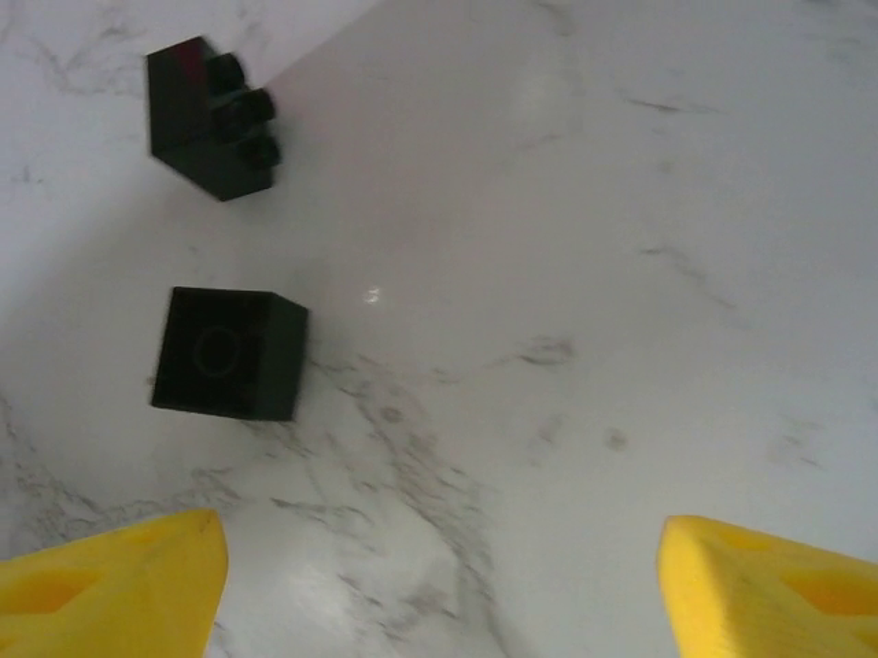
1. Confirm or deny: the small black plastic brick near (233, 346) is wider than 20 mm.
yes
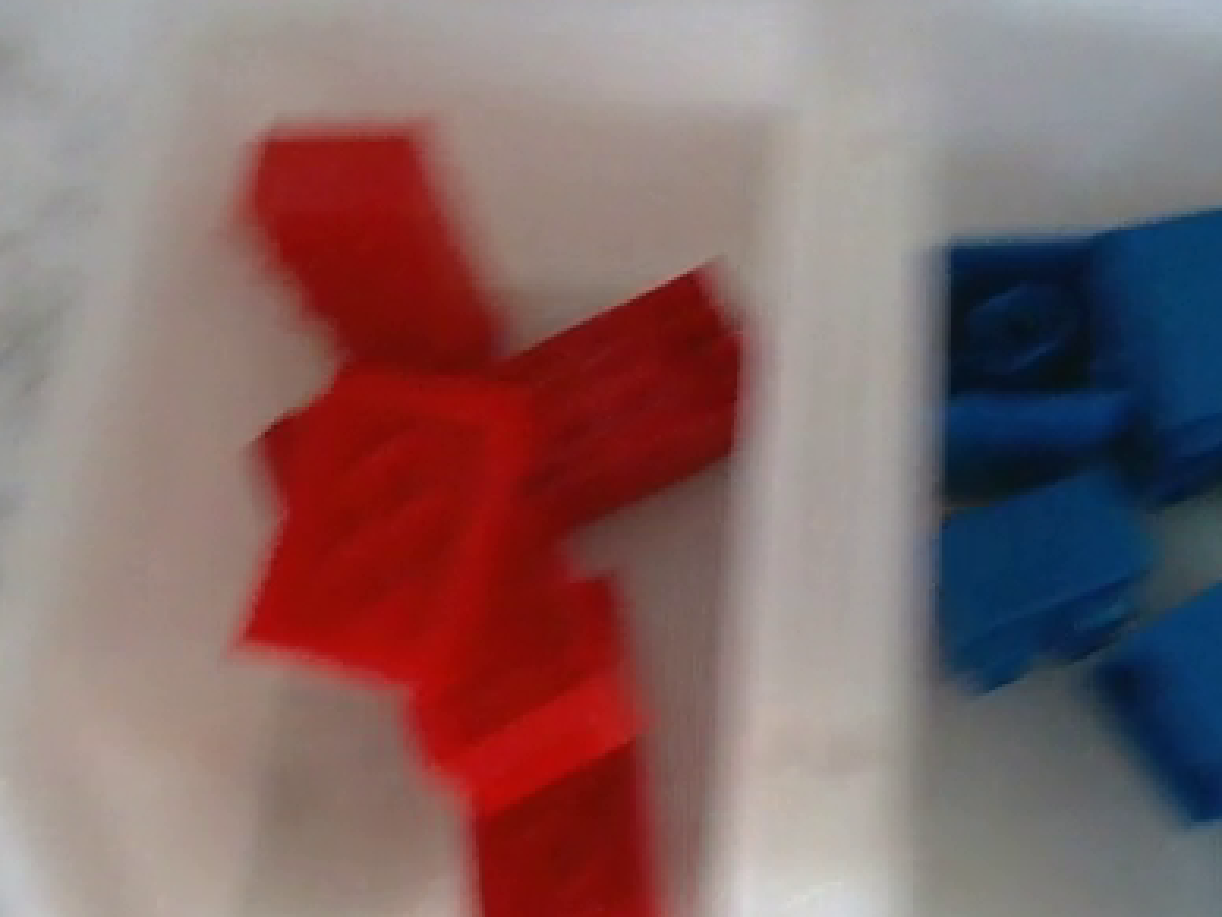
2. Confirm or deny: the smaller blue brick near (1037, 568) is wider than 20 mm.
yes
